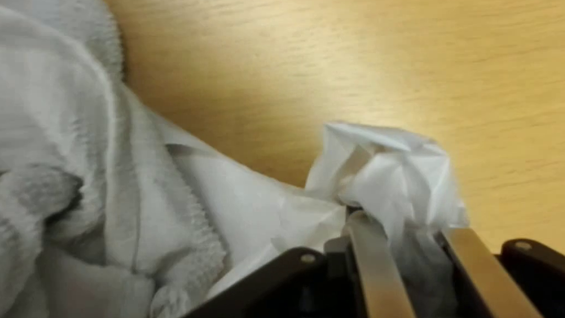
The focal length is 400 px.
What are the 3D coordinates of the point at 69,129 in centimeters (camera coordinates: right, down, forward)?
(-8.9, -1.2, 17.2)

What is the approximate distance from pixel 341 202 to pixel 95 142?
10.9cm

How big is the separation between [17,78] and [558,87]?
0.882 feet

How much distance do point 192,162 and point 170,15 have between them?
0.080m

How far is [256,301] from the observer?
0.094 meters

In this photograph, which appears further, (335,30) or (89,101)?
(335,30)

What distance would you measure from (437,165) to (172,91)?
146 millimetres

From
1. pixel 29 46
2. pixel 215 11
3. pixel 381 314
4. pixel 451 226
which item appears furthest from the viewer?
pixel 215 11

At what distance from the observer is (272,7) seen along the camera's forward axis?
21.5cm

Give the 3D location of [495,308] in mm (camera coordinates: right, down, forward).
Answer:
(47, 33, 86)

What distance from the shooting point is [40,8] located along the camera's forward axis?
0.199 metres

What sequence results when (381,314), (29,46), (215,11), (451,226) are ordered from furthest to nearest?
(215,11), (29,46), (451,226), (381,314)

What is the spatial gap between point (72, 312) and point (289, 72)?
0.504 ft

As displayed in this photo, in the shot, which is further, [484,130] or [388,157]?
[484,130]

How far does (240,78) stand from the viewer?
0.217m

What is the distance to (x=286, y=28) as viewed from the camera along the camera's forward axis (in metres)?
0.216

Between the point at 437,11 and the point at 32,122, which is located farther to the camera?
the point at 437,11

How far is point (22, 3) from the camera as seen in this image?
0.201 m

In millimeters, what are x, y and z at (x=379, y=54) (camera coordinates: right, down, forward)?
(53, -57, 219)

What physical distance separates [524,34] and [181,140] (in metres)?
0.192

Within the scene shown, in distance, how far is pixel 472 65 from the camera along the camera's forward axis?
0.222 meters

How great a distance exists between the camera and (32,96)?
0.171m

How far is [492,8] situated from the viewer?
0.219m
